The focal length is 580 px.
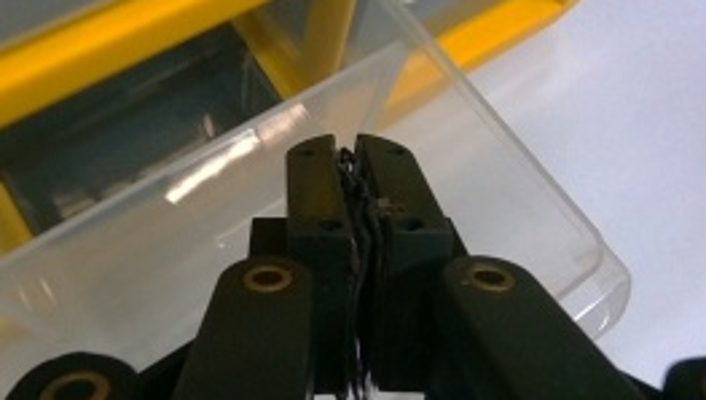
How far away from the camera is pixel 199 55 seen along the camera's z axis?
224 mm

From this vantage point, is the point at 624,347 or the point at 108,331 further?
the point at 624,347

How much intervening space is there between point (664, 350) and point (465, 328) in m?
0.202

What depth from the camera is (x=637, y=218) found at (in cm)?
25.6

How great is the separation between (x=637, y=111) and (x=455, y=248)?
225 mm

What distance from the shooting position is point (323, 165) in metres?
0.105

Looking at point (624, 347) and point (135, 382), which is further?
point (624, 347)

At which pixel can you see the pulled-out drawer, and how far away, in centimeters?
(471, 167), 25.0 centimeters

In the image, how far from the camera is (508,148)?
138 millimetres

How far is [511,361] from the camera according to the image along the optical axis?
63 millimetres

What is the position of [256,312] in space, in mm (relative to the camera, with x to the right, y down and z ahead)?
(-11, 13, 68)

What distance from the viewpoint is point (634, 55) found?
28.7cm

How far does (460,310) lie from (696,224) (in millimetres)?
229

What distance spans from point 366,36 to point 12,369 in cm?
11.8

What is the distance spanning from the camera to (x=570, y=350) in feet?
0.216

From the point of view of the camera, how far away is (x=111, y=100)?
210 millimetres

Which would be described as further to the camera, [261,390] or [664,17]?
[664,17]

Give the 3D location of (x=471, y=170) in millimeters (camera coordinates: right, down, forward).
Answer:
(48, -13, 249)
